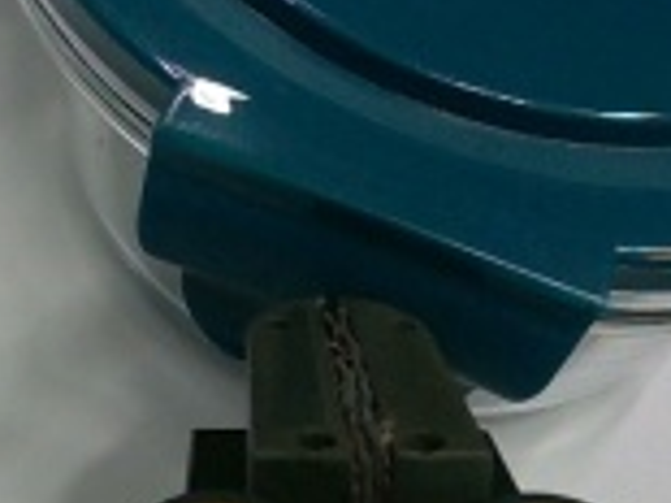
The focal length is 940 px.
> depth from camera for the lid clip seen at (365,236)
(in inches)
3.8 inches
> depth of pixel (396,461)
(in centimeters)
7.5 centimeters
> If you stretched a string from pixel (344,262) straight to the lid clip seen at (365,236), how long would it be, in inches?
0.2 inches
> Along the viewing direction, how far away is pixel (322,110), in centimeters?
10.1 centimeters
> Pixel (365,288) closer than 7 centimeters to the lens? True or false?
false
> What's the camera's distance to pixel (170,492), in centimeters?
14.5 centimeters
